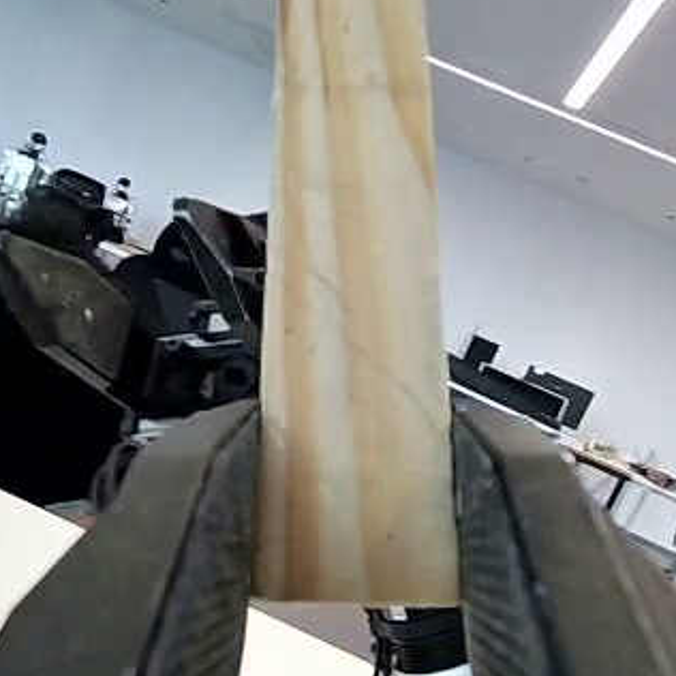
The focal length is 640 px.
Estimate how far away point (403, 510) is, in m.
0.09
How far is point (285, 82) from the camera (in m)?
0.11
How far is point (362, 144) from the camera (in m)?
0.10
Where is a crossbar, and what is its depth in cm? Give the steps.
Position in the image: (351, 223)
Endpoints: (270, 226), (437, 226)
Span in the image = 437 − 270 = 167 px
Actual span ≈ 2.6 cm
Depth = focal length × actual span ÷ span in the image = 640 × 2.6 ÷ 167 = 10.0 cm
